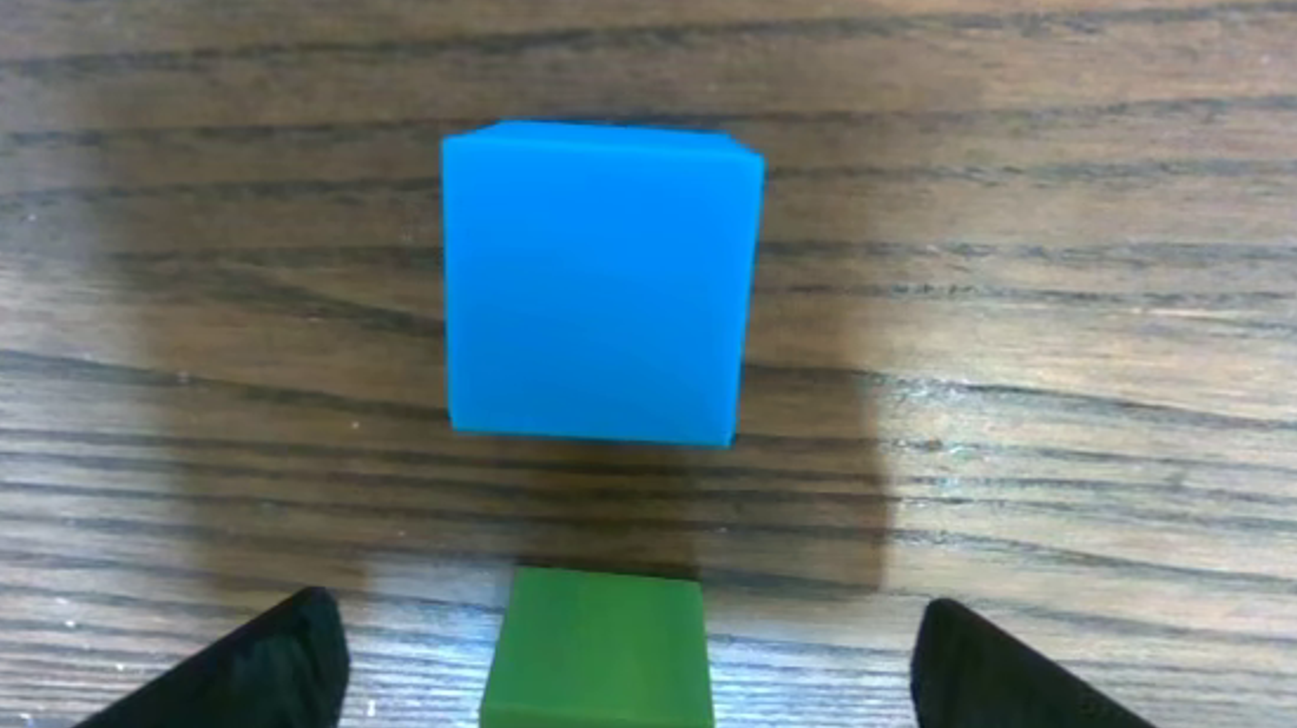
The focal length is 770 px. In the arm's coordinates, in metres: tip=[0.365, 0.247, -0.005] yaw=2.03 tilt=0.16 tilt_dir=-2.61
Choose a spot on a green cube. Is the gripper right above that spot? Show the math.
Green cube: at (597, 656)
Where the gripper would land: (626, 633)
Gap right in the image ≈ -0.003 m
Gap up in the image ≈ 0.003 m
Image right, in the arm's axes = (cos(yaw), sin(yaw)) = (cos(2.03), sin(2.03)) = (-0.443, 0.896)
Image up, in the arm's axes = (-sin(yaw), cos(yaw)) = (-0.896, -0.443)
Move = gap right · image right + gap up · image up = -0.003 · (-0.443, 0.896) + 0.003 · (-0.896, -0.443) = (-0.001, -0.004) m
Target = tip + move = (0.365, 0.247) + (-0.001, -0.004) = (0.364, 0.243) m
Distance to move = √((-0.001)² + (-0.004)²) = 0.004 m
Lined up (within 0.02 m)? 0.004 < 0.02, so yes
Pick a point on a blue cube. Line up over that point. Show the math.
Blue cube: at (597, 281)
Where the gripper would land: (626, 633)
Gap right in the image ≈ -0.003 m
Gap up in the image ≈ 0.050 m
Image right, in the arm's axes = (cos(yaw), sin(yaw)) = (cos(2.03), sin(2.03)) = (-0.443, 0.896)
Image up, in the arm's axes = (-sin(yaw), cos(yaw)) = (-0.896, -0.443)
Move = gap right · image right + gap up · image up = -0.003 · (-0.443, 0.896) + 0.050 · (-0.896, -0.443) = (-0.043, -0.025) m
Target = tip + move = (0.365, 0.247) + (-0.043, -0.025) = (0.322, 0.222) m
Distance to move = √((-0.043)² + (-0.025)²) = 0.050 m
Lined up before the move (within 0.02 m)? 0.050 ≥ 0.02, so no
